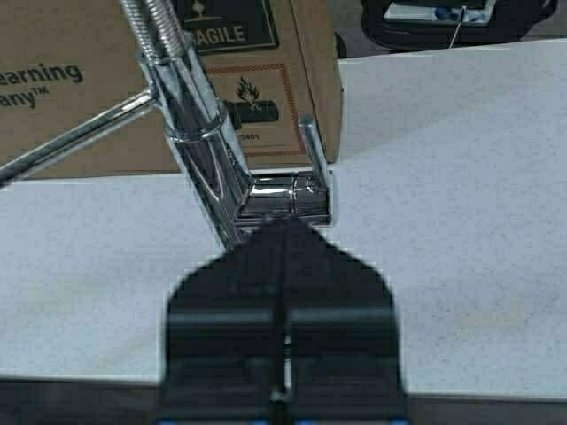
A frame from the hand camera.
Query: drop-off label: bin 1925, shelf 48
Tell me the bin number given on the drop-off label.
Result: The bin number is 1925.
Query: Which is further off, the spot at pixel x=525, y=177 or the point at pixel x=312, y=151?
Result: The spot at pixel x=525, y=177.
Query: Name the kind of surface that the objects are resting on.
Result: A speckled white countertop or tabletop.
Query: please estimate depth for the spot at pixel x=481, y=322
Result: Looks like 48 centimetres.
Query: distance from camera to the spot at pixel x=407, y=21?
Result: Maybe 134 centimetres.
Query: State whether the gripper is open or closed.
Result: The gripper looks closed, with its two dark fingers together.
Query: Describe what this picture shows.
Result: A dark gripper points towards a shiny chrome faucet on a speckled white surface, with a cardboard box marked fragile behind it and some dark equipment at the top right.
